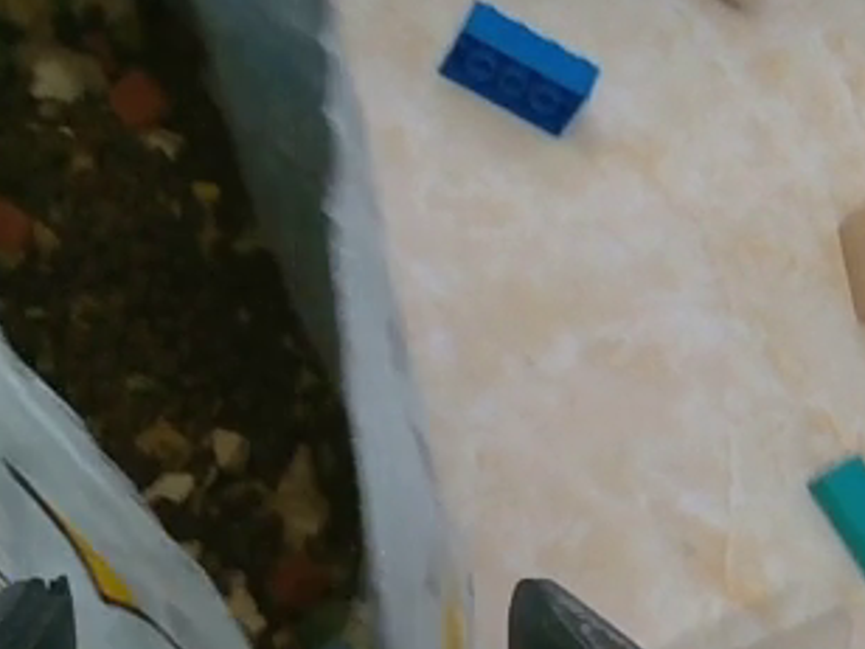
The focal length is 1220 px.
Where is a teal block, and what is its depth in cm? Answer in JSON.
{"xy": [849, 493], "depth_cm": 51.8}
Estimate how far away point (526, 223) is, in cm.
53.6
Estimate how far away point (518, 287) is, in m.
0.523
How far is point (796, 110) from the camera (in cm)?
60.3
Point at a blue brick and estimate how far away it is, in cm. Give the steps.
Location: (512, 66)
Edge pixels: (458, 37), (579, 102)
Apparent size = √((579 - 458)² + (102 - 37)²) = 137 px
True size ≈ 6.0 cm
Distance from the camera = focal length · true size / apparent size = 1220 · 6.0 / 137 = 53.4 cm
